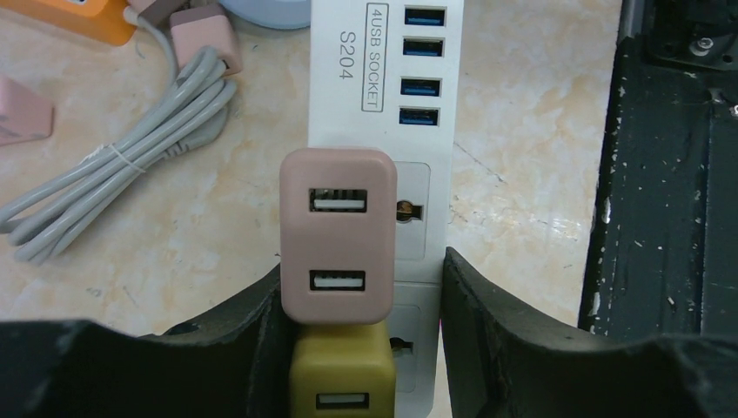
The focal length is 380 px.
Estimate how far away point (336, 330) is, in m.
0.093
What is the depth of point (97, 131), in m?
0.277
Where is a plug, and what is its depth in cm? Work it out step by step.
Position in the image: (337, 182)
Edges: (338, 149), (338, 323)
Apparent size = 323 - 149 = 174 px
Real size ~ 3.8 cm
Depth = focal length * real size / apparent size = 380 * 3.8 / 174 = 8.3 cm
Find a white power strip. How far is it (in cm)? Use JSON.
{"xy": [385, 43], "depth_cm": 11.8}
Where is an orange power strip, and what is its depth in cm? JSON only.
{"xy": [90, 17], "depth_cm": 26.9}
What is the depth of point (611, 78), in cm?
28.2
